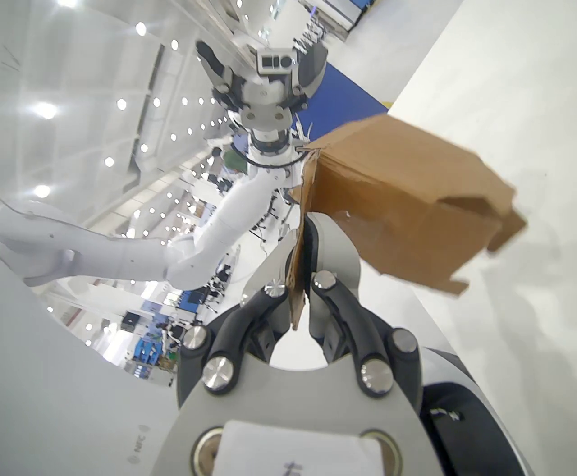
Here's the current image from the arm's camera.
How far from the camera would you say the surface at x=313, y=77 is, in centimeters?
25.3cm
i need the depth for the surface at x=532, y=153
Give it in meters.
0.235m
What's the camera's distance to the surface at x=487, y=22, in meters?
0.379m
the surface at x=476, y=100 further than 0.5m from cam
no
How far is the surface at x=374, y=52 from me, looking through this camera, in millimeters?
3124mm
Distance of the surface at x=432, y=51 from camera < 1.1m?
yes
